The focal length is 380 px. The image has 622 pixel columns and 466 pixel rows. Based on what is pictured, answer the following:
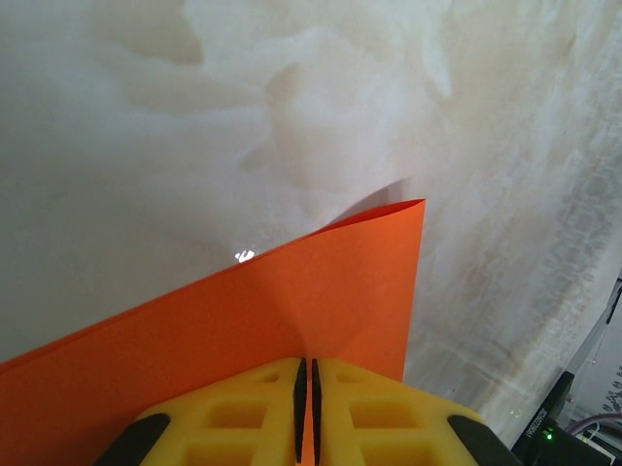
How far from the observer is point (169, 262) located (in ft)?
0.20

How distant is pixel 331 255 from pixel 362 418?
0.03 meters

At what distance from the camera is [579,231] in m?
0.25

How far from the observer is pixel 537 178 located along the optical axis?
0.17m

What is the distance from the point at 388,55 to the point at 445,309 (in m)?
0.10

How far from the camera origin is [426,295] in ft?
0.42

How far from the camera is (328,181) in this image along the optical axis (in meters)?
0.08

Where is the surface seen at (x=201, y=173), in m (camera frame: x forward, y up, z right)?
(0.060, 0.010, -0.016)

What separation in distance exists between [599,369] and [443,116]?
2.468ft

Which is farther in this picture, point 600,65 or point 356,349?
point 600,65

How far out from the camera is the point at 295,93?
0.07 m

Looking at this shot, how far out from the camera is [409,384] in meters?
0.14

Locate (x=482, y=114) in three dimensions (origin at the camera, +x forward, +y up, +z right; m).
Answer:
(0.114, 0.037, 0.053)

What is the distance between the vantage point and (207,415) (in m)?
0.07

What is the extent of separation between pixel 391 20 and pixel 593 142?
0.625ft

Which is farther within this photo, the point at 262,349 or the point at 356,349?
the point at 356,349

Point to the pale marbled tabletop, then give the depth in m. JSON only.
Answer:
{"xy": [195, 127], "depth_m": 0.057}

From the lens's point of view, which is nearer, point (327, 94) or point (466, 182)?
point (327, 94)
